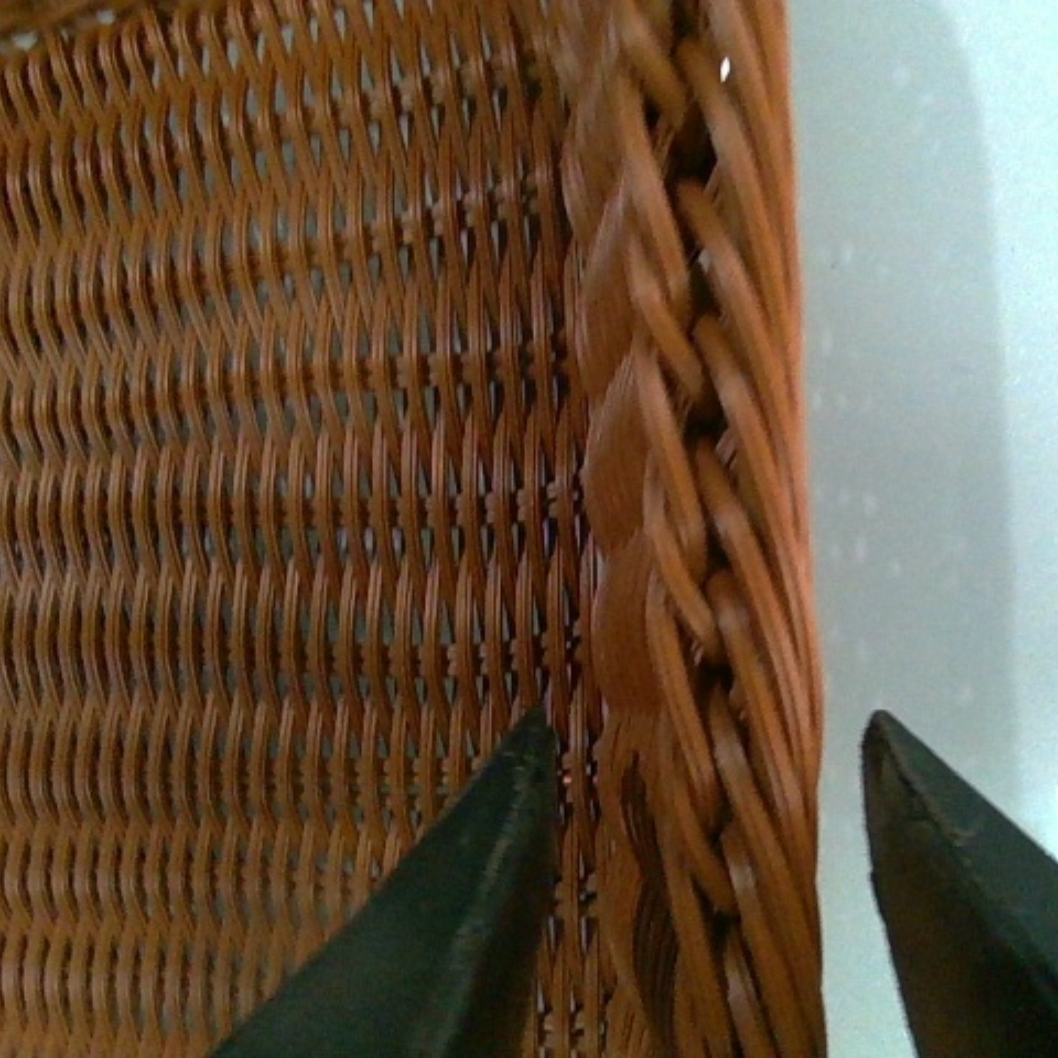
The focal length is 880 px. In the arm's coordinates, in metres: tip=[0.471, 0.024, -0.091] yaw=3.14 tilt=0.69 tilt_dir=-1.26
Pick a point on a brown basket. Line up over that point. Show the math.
Brown basket: at (347, 314)
Spot straight below the gripper: (701, 736)
Gap right in the picture ≈ -0.065 m
Gap up in the picture ≈ 0.066 m
Picture right, in the arm's axes = (cos(yaw), sin(yaw)) = (cos(3.14), sin(3.14)) = (-1.000, 0.002)
Picture up, in the arm's axes = (-sin(yaw), cos(yaw)) = (-0.002, -1.000)
Move = gap right × picture right + gap up × picture up = -0.065 × (-1.000, 0.002) + 0.066 × (-0.002, -1.000) = (0.065, -0.066) m
New position = tip + move = (0.471, 0.024) + (0.065, -0.066) = (0.536, -0.042) m
Distance to move = √(0.065² + (-0.066)²) = 0.093 m
Lined up already (within 0.02 m)? 0.093 ≥ 0.02, so no
